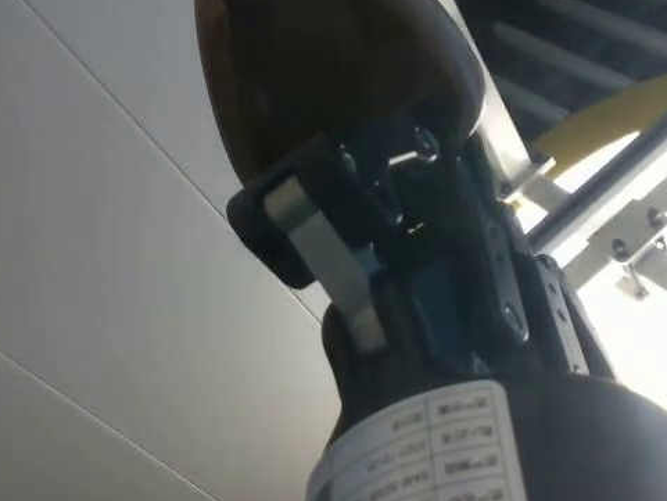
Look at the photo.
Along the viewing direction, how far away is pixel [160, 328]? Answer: ~144.7 centimetres
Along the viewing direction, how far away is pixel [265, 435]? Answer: ~170.6 centimetres
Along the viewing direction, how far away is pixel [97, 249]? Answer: ~132.0 centimetres
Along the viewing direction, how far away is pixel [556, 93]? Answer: ~280.3 centimetres
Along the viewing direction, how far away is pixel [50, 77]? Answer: ~116.9 centimetres
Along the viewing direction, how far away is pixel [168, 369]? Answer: ~150.0 centimetres
